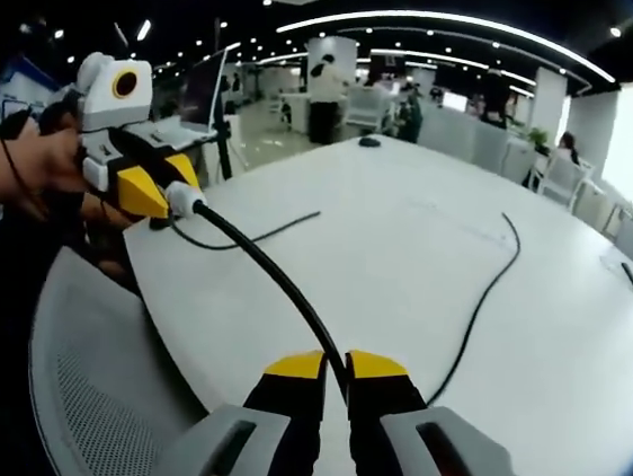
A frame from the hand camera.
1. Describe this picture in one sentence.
A gripper with yellow-tipped jaws holds a black cable over a white table, while a second yellow-tipped gripper on the left holds the cable's pale fitting, with an office in the background.
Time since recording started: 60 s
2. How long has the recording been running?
The recording has been running for 60 s.
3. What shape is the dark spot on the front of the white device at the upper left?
Round
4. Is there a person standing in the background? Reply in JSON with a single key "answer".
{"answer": "yes"}
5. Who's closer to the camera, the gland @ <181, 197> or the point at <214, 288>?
the gland @ <181, 197>
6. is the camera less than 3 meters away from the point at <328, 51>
no
